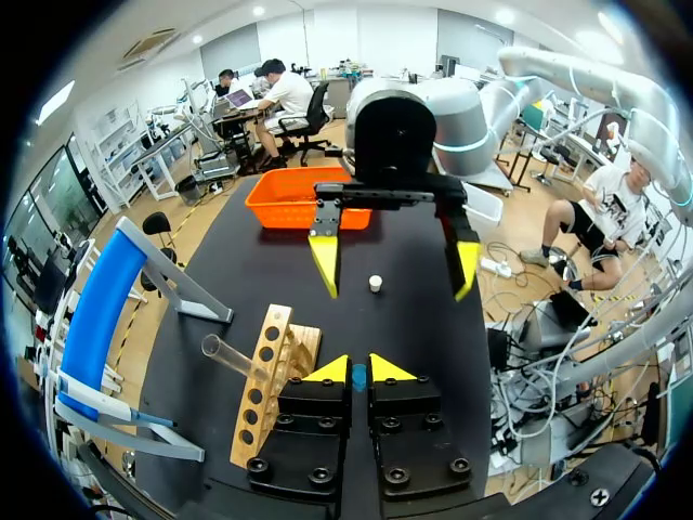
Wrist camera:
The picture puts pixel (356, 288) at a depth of 43.1 centimeters.
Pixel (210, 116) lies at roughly 188.3 centimeters from the camera.
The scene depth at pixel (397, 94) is 13.6 centimeters.
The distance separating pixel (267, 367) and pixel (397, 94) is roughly 32.7 centimeters.
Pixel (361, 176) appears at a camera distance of 19.4 centimeters.
